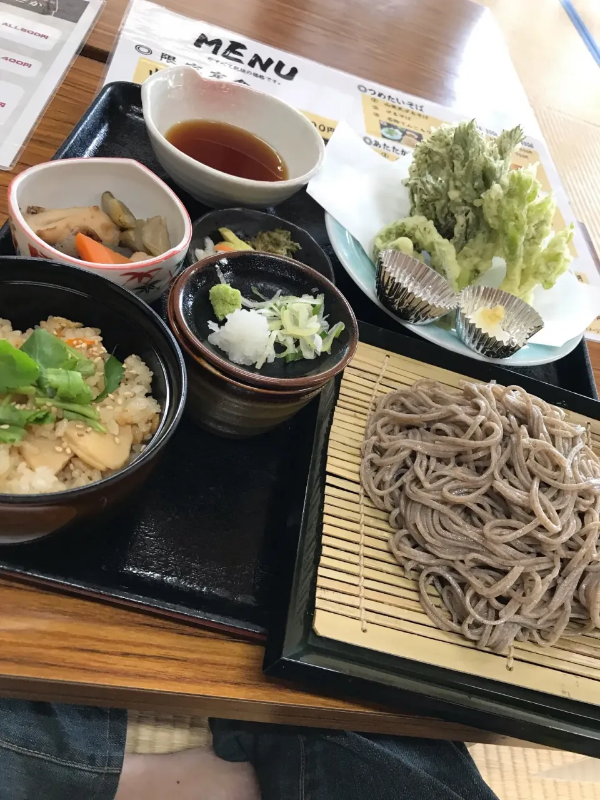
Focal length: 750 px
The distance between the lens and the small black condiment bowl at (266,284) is 0.406 meters.
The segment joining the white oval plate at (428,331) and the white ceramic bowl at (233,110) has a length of 0.207 meters.
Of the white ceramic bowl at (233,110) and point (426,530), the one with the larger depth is the white ceramic bowl at (233,110).
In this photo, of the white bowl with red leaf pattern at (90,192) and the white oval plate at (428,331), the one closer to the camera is the white bowl with red leaf pattern.
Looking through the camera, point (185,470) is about 0.371 meters away.
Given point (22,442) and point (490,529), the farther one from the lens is point (490,529).
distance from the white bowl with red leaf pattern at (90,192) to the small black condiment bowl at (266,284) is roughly 0.106 meters
